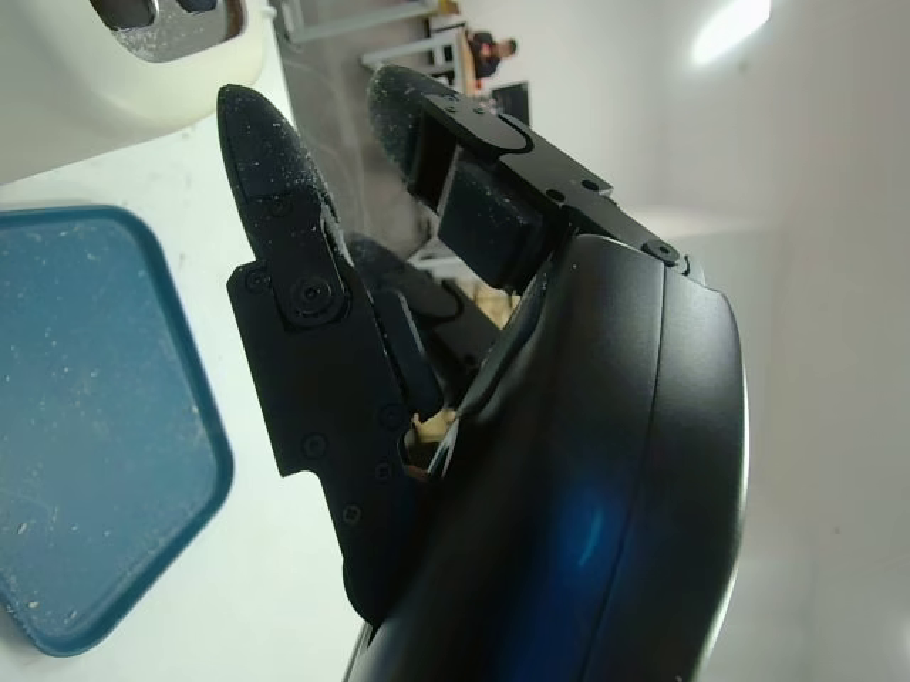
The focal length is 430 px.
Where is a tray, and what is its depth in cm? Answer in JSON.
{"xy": [87, 428], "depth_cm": 25.7}
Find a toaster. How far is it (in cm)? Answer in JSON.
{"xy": [128, 71], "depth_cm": 11.8}
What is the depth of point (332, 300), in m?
0.07
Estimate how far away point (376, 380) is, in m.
0.07
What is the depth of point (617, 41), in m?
3.40
